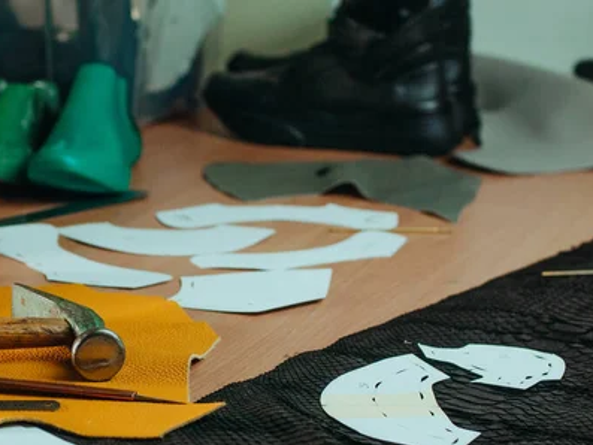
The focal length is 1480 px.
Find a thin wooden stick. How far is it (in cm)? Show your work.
Location: (401, 230)
Edge pixels: (330, 230), (453, 229)
Span in pixels = √((453 − 330)² + (230 − 229)²) = 123 px
True span ≈ 11.3 cm
Depth = focal length × true span ÷ span in pixels = 1480 × 11.3 ÷ 123 = 136.0 cm
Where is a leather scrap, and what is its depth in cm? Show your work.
Location: (354, 175)
Edge pixels: (205, 175), (477, 187)
Span in pixels = √((477 − 205)² + (187 − 175)²) = 272 px
True span ≈ 28.1 cm
Depth = focal length × true span ÷ span in pixels = 1480 × 28.1 ÷ 272 = 152.9 cm
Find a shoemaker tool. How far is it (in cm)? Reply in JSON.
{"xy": [11, 386], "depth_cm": 98.0}
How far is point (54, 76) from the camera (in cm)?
167.3
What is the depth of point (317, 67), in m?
1.70
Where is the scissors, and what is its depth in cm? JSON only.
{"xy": [30, 217], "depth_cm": 139.0}
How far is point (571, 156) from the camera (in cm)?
162.4
